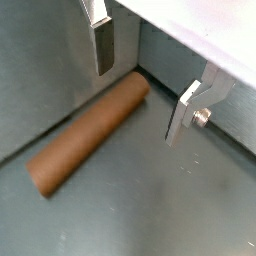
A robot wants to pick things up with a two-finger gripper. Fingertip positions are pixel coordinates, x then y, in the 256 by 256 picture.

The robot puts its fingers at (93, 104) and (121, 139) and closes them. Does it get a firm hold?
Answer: Yes

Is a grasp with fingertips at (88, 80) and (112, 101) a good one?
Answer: No

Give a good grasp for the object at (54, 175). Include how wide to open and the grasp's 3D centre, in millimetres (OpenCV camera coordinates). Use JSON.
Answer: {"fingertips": [[74, 116], [119, 146]], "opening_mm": 66, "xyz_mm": [-34, 1, 182]}

